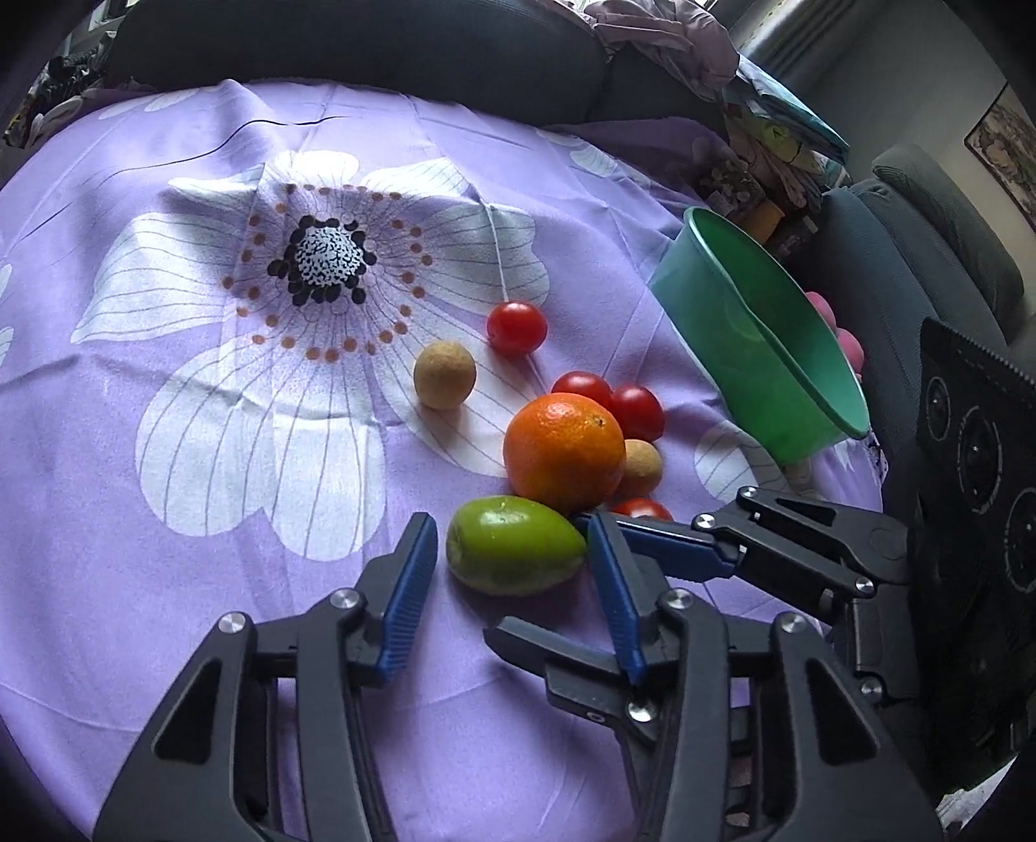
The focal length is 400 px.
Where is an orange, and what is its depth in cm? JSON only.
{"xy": [563, 442], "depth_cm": 13.2}
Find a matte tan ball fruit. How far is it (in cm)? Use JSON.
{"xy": [444, 370], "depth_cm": 14.5}
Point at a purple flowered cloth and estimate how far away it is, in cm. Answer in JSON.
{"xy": [228, 270], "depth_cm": 13.1}
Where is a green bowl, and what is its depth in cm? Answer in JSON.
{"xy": [778, 366], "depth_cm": 16.8}
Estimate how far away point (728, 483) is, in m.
0.18
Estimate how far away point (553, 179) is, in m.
0.33
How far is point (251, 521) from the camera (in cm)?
9.3
